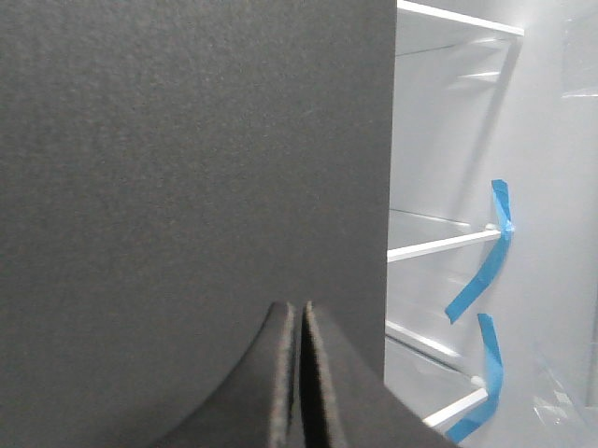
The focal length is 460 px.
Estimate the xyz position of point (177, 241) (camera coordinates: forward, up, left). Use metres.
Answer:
(0.245, -0.019, 0.065)

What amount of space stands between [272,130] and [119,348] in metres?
0.145

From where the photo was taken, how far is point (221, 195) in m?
0.258

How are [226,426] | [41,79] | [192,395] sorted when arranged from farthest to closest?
1. [192,395]
2. [41,79]
3. [226,426]

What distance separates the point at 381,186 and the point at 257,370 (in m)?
0.262

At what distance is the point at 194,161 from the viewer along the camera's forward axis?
0.810ft

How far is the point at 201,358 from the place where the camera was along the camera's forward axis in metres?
0.263

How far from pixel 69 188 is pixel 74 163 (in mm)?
11

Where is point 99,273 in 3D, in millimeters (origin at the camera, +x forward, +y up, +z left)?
(223, -33, 96)

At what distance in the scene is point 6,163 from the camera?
0.639ft

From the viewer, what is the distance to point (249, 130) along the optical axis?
26.5cm

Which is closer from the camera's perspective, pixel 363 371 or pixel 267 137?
pixel 363 371

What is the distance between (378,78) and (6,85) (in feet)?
0.720

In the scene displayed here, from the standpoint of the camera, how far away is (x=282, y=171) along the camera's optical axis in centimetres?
28.2

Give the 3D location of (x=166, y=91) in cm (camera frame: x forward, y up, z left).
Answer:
(23.4, 5.8, 6.7)

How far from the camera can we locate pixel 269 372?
8.2cm

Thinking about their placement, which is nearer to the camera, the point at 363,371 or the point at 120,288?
the point at 363,371

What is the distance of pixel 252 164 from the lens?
0.268 meters

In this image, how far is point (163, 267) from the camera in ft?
0.796

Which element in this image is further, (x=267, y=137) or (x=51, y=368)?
(x=267, y=137)

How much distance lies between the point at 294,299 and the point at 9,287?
16.0cm

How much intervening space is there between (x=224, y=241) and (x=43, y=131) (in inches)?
4.16

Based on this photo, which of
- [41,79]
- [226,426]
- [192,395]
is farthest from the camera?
[192,395]
